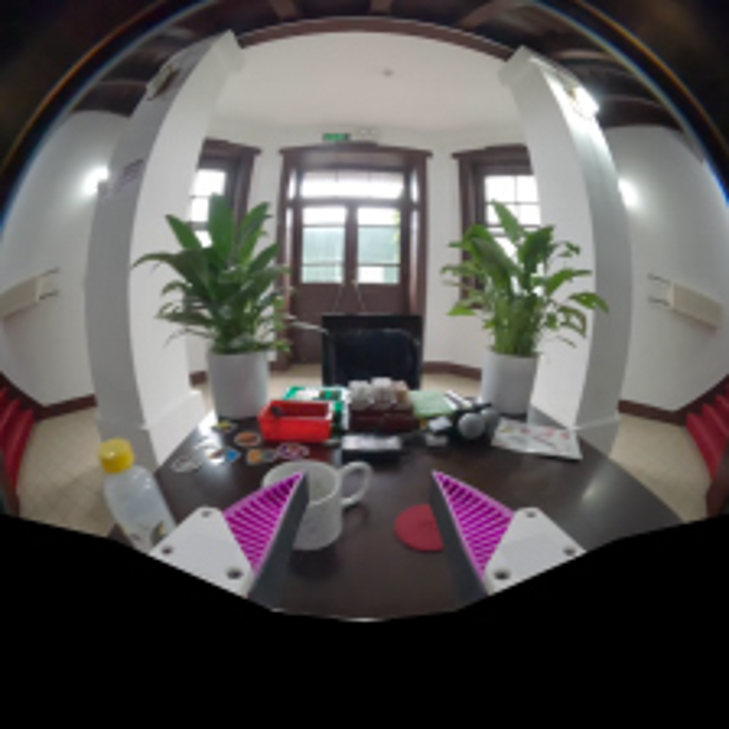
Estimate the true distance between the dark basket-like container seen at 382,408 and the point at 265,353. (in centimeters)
29.8

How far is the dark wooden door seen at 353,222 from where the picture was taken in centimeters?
341.7

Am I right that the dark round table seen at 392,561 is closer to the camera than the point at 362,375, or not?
Yes

